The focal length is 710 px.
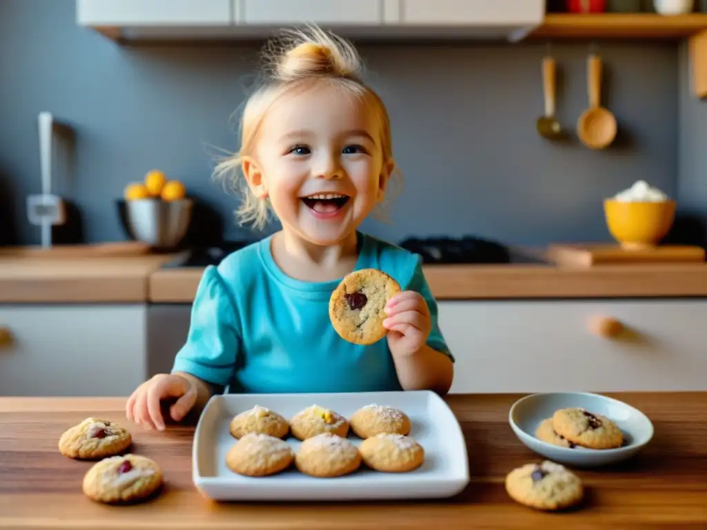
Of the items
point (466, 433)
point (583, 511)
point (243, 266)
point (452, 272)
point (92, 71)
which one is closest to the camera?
point (583, 511)

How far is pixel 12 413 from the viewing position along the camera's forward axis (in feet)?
2.81

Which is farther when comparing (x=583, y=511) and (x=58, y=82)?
(x=58, y=82)

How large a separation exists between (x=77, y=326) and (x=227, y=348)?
0.90 metres

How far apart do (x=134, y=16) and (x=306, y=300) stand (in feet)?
4.24

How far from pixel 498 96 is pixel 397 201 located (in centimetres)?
48

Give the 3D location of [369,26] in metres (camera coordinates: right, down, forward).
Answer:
(0.04, -0.68, 2.04)

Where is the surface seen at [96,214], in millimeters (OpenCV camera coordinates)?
(-854, -166, 2371)

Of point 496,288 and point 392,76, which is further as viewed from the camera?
point 392,76

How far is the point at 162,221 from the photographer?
2129mm

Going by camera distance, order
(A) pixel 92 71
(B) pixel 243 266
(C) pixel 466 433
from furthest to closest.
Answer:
(A) pixel 92 71, (B) pixel 243 266, (C) pixel 466 433

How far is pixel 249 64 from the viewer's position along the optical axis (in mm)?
2334

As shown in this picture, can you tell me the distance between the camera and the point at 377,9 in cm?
198

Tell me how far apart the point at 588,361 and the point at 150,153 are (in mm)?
1512

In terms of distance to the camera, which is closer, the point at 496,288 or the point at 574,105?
the point at 496,288

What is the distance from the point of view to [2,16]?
2.32m

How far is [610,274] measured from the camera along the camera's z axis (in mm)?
1816

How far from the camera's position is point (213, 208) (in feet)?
7.84

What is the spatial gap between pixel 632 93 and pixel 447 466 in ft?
6.69

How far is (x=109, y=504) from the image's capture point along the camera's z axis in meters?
0.61

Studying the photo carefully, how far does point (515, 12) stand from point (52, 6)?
1.47m

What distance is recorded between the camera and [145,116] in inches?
92.6

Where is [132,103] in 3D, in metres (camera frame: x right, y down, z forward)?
(-0.73, -0.53, 2.35)
